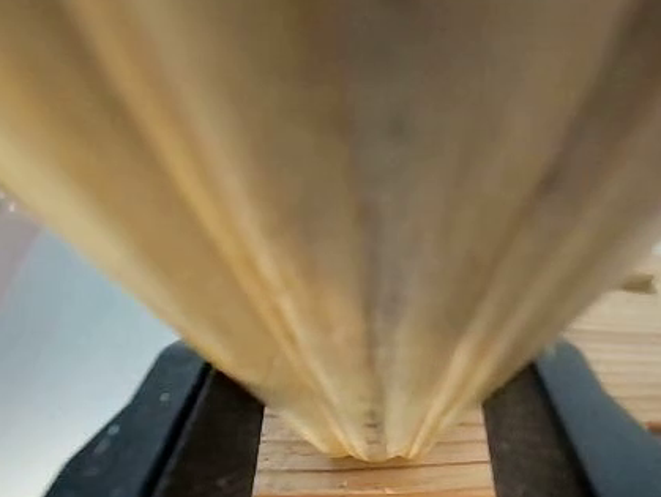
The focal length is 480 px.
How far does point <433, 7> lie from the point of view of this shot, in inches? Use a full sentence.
The camera is separated from point <433, 7> by 1.4 in.

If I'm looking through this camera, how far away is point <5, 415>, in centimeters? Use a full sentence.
The depth of point <5, 415> is 20.5 cm.

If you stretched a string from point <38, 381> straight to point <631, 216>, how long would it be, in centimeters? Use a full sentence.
distance from point <38, 381> to point <631, 216> is roughly 23.5 cm

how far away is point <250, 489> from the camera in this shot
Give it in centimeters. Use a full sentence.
Point <250, 489> appears at a camera distance of 8.0 cm.

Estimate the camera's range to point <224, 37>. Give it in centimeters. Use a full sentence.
The camera is separated from point <224, 37> by 3.9 cm.

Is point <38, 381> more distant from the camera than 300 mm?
No

